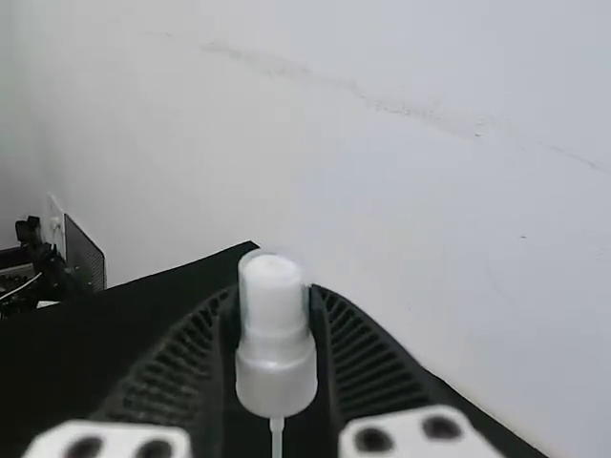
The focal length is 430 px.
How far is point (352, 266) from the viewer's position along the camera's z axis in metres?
0.50

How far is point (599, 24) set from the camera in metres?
0.30

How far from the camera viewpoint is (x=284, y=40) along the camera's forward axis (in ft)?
1.66

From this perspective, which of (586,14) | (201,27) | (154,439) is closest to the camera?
(154,439)

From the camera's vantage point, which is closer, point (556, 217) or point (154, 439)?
point (154, 439)

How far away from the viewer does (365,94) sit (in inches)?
17.45

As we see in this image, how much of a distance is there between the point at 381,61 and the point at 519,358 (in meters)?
0.30

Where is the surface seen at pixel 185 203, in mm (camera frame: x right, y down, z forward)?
(-197, -32, 747)

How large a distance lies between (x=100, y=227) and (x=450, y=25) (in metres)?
0.94

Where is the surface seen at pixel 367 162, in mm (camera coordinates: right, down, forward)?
(72, -63, 460)

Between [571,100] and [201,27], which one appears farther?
[201,27]

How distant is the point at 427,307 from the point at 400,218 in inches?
3.68

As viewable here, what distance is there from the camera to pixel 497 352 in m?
0.40

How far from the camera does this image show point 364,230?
18.81 inches

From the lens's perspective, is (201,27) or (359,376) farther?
(201,27)

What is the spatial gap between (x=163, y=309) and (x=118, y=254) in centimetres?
66.1

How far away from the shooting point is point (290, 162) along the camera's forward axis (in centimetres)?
54.3

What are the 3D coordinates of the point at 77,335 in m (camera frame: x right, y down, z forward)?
(-0.191, 0.098, 0.376)

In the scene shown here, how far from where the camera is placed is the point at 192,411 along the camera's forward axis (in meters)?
0.08

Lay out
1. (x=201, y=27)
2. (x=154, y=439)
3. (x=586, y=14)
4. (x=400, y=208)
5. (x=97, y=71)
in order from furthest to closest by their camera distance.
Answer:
(x=97, y=71) > (x=201, y=27) > (x=400, y=208) > (x=586, y=14) > (x=154, y=439)

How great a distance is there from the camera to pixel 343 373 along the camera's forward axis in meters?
0.09

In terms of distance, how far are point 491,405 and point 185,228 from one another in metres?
0.55

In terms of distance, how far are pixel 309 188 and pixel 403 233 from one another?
0.14 meters
